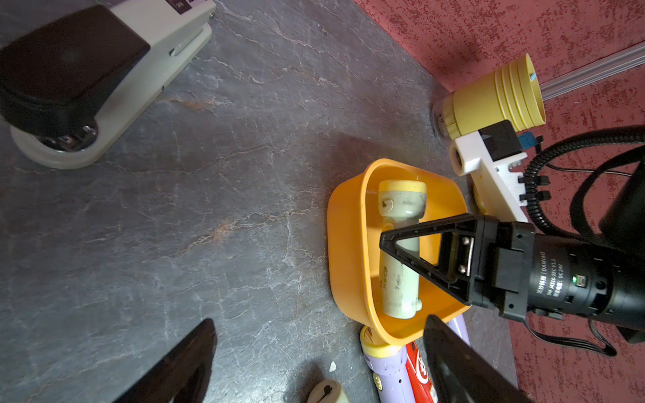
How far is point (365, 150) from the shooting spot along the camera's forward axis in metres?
0.320

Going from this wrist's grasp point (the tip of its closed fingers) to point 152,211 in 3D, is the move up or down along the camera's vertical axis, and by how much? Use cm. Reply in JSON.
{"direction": "up", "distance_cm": 4.3}

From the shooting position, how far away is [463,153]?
202 millimetres

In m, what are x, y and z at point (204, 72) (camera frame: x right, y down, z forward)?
(-0.100, -0.103, 0.196)

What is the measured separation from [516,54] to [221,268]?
703mm

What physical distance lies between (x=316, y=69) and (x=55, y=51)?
0.771 ft

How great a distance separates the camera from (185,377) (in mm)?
74

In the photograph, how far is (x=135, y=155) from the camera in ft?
0.514

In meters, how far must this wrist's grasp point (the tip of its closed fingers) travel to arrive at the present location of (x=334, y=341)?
0.167

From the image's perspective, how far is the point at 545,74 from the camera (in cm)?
57.2

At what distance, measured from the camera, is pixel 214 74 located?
0.657 ft

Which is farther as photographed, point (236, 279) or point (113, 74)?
point (236, 279)

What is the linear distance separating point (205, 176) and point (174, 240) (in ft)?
0.166

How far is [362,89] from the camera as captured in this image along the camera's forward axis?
33.9 centimetres

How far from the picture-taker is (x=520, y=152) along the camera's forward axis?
19.1 centimetres

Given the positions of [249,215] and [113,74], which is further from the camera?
[249,215]

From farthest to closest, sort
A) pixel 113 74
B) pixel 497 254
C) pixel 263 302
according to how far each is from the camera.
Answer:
pixel 263 302
pixel 497 254
pixel 113 74

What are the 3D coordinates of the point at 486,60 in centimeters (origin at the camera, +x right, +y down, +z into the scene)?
(38.0, -29.8, 51.6)

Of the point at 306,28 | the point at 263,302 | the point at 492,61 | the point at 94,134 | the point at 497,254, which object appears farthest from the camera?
the point at 492,61

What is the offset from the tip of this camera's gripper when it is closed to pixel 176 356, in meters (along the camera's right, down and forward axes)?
(-0.046, -0.003, -0.022)

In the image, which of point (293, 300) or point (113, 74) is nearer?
point (113, 74)

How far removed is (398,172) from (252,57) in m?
0.188

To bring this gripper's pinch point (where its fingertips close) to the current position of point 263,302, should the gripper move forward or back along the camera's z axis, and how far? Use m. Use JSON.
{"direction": "forward", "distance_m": 0.101}

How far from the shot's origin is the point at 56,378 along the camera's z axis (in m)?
0.121

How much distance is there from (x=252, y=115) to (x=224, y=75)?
3.9 cm

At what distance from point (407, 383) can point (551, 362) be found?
0.604m

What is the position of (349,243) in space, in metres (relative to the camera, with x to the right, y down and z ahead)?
(0.026, 0.037, 0.205)
